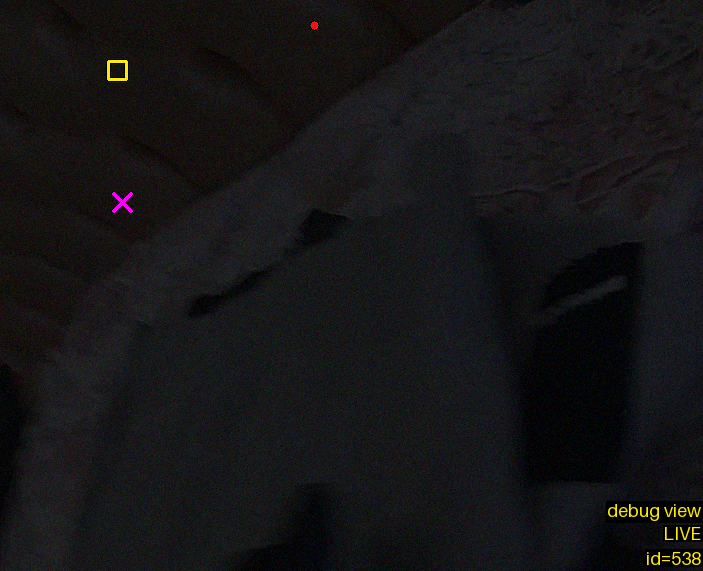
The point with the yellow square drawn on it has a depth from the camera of 44.9 centimeters.
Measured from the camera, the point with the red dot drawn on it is 40.2 centimeters away.
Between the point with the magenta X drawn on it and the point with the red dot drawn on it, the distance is 27.9 centimeters.
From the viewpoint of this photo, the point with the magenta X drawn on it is 56.7 centimeters away.
